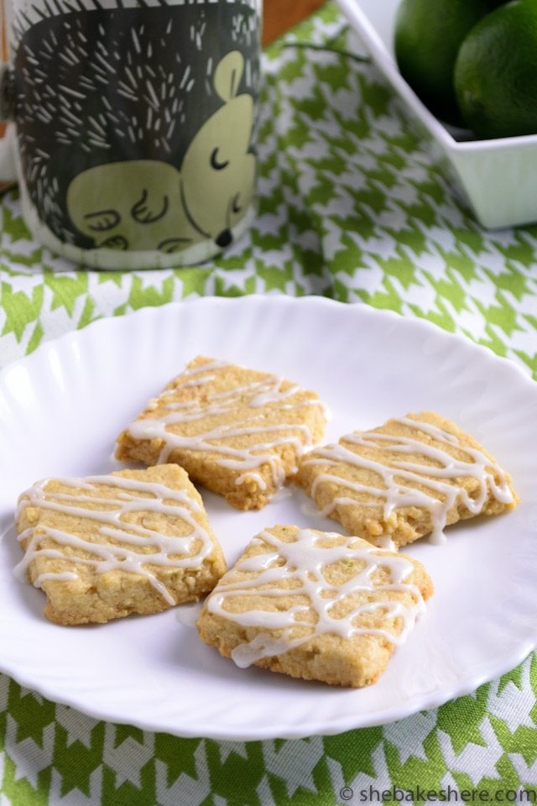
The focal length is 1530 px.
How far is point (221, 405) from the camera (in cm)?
46.7
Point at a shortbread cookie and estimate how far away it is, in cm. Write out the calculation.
Location: (315, 606)
Edge pixels: (202, 611), (430, 594)
Apparent span = sqrt((430 - 202)**2 + (611 - 594)**2) = 229 px
Actual span ~ 5.8 cm
Depth = focal length * actual span / apparent span = 1530 * 5.8 / 229 = 38.8 cm
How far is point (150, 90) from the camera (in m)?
0.495
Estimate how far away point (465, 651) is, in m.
0.385
